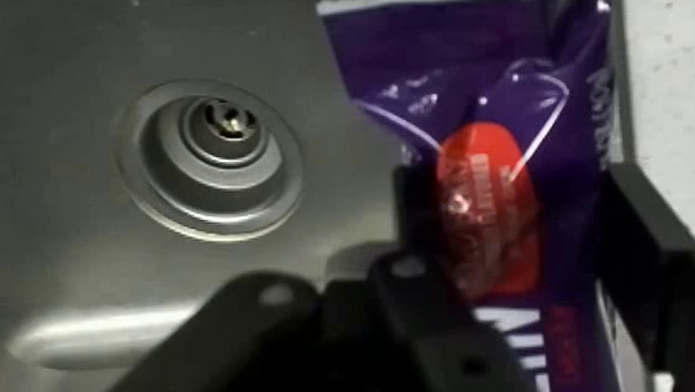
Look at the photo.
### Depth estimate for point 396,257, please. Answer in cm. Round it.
13 centimeters or so.

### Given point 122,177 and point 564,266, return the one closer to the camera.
Point 564,266 is nearer.

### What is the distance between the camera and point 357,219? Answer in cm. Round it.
That's 56 centimeters.

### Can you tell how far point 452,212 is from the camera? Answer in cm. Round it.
15 centimeters, roughly.

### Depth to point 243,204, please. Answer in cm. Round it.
Point 243,204 sits about 58 centimeters away.

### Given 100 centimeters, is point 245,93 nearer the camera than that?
yes

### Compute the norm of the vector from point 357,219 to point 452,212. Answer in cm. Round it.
Approximately 40 centimeters.

